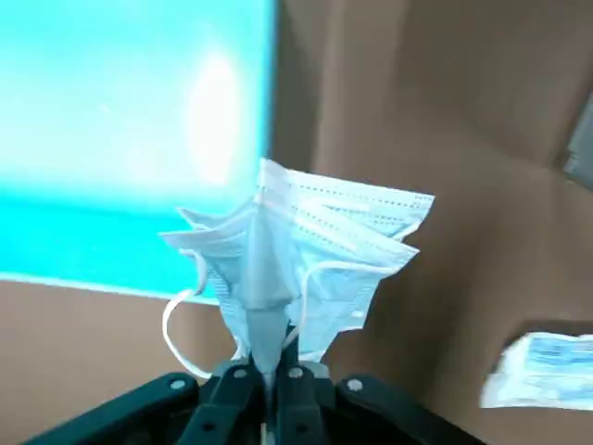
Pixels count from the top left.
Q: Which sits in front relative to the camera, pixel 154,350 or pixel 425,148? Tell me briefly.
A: Pixel 425,148 is closer.
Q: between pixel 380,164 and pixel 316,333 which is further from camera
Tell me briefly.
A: Pixel 380,164, by depth.
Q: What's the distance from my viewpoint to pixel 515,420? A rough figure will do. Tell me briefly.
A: 480 millimetres from the camera.
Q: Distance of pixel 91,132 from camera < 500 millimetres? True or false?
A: True.
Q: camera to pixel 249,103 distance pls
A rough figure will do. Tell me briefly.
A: It's 307 millimetres away.
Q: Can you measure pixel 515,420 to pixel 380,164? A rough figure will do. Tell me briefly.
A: Around 415 millimetres.
